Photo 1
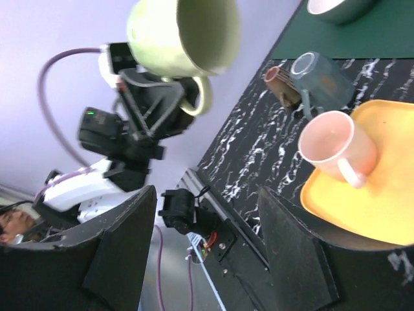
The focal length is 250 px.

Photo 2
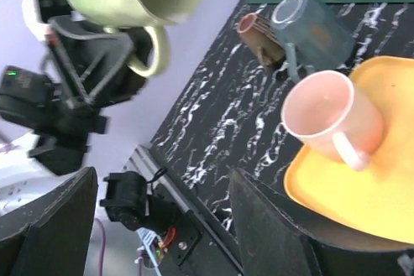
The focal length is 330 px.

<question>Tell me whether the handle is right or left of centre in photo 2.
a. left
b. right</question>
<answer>b</answer>
